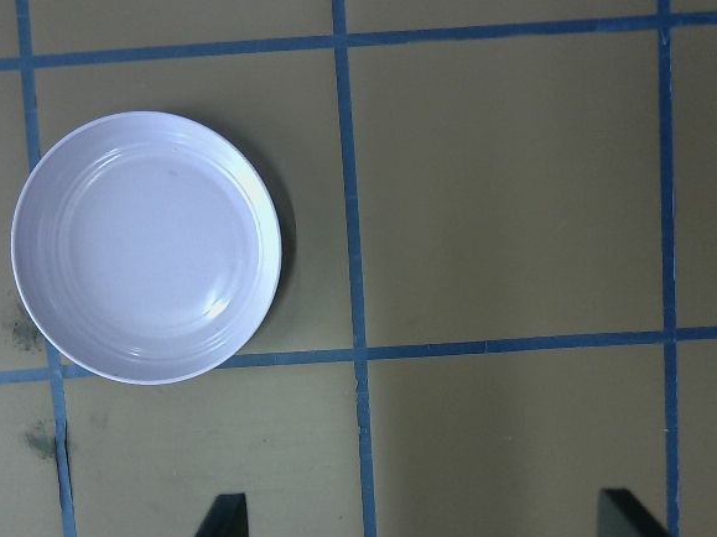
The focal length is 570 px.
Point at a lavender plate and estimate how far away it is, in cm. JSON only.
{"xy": [147, 248], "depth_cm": 43.8}
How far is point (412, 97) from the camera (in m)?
0.432
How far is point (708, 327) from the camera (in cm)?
44.1
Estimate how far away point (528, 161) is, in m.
0.434
